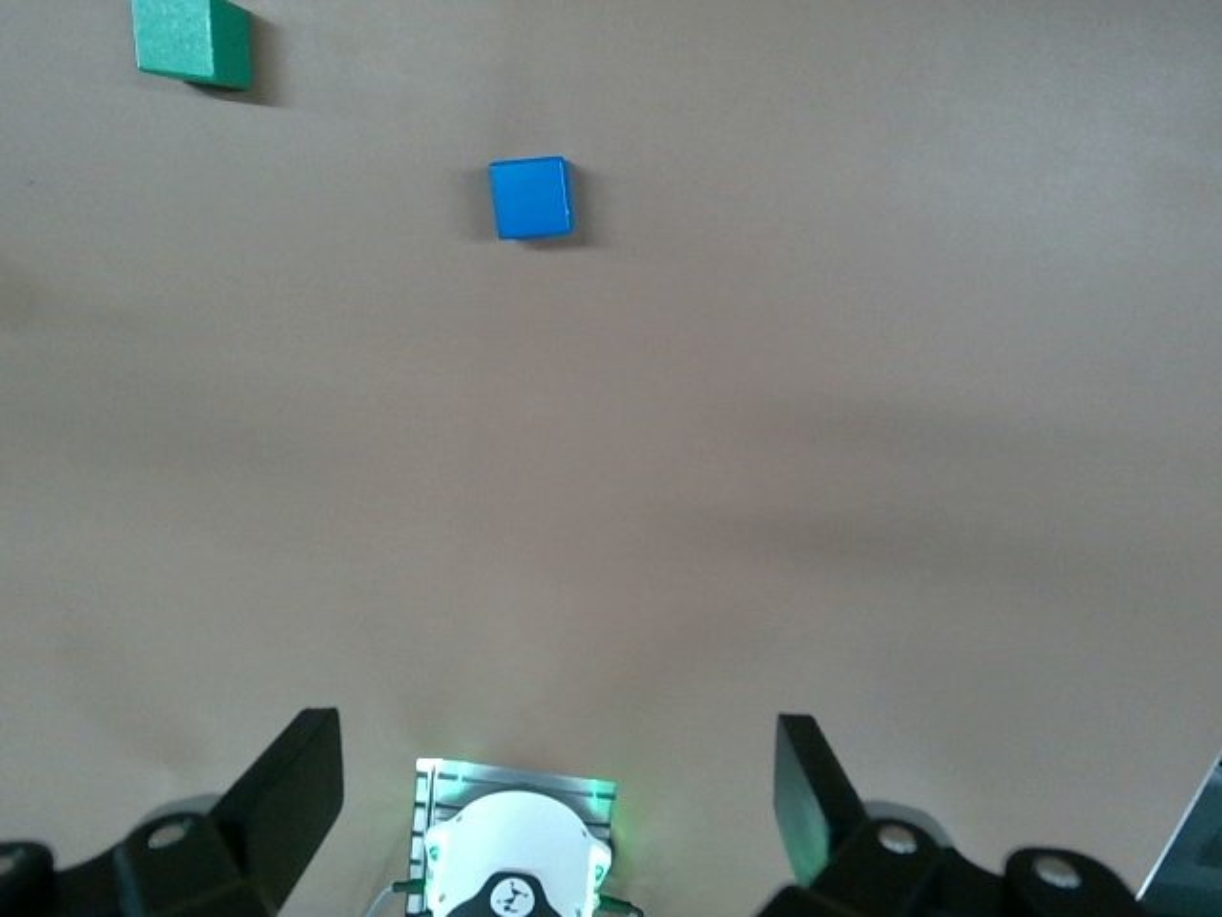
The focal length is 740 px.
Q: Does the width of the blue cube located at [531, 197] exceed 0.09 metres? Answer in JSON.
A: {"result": false}
